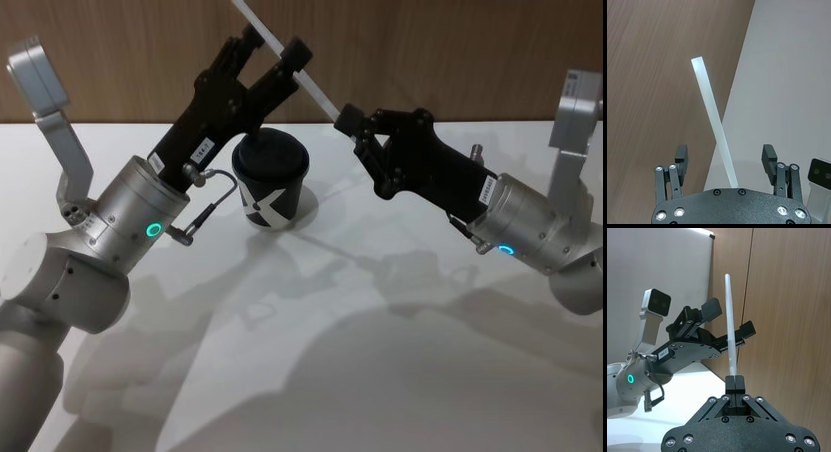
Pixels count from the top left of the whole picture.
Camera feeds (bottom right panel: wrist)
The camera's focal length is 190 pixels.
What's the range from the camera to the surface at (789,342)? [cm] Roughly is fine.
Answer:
46 cm
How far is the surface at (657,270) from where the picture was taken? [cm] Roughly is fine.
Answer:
77 cm
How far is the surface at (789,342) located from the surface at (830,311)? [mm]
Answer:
123 mm
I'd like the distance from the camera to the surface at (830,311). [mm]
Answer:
365 mm
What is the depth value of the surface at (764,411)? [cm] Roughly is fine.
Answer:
13 cm
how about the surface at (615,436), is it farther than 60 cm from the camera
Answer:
no
